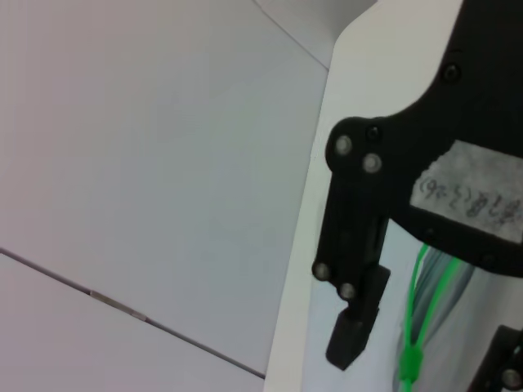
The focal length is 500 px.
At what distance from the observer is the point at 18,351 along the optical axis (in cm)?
31.3

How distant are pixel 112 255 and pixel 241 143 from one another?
0.188m

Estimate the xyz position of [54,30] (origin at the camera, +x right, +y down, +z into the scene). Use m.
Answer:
(-0.165, -0.138, 0.410)

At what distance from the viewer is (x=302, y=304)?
430mm

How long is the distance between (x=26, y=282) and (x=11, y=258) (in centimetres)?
1.9

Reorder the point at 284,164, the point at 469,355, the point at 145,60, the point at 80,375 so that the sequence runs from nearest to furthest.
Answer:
the point at 469,355 → the point at 80,375 → the point at 145,60 → the point at 284,164

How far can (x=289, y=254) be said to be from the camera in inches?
19.34

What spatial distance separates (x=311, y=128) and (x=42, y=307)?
0.367 metres

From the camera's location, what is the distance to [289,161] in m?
0.543

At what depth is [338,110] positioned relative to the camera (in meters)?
0.574

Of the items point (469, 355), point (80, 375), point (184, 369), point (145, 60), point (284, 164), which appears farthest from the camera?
point (284, 164)

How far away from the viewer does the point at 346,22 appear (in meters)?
0.690

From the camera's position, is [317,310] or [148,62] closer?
[317,310]

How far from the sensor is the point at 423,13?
1.728ft

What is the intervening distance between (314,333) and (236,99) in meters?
0.256

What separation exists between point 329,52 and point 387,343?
1.492ft

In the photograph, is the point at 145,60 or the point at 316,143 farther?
the point at 316,143

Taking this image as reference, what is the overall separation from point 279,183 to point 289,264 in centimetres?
8.8

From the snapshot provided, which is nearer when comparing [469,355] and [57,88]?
[469,355]

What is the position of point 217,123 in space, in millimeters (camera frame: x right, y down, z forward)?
(-38, -74, 493)

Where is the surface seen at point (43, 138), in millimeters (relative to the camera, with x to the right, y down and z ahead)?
(-157, -44, 371)

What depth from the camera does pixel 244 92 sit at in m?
0.536

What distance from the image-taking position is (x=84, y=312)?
0.347m
